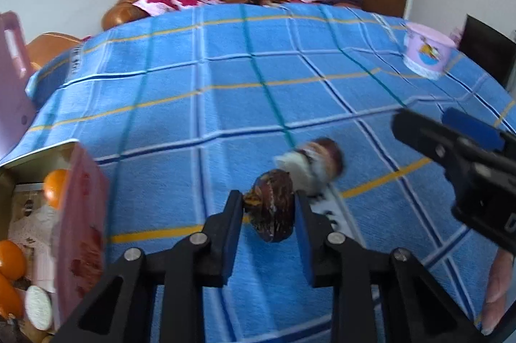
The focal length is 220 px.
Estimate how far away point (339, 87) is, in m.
0.253
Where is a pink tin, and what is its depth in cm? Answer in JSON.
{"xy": [429, 48], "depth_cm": 27.9}
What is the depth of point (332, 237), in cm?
7.7
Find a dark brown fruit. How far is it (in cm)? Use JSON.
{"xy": [268, 203], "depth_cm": 10.9}
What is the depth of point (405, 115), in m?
0.101
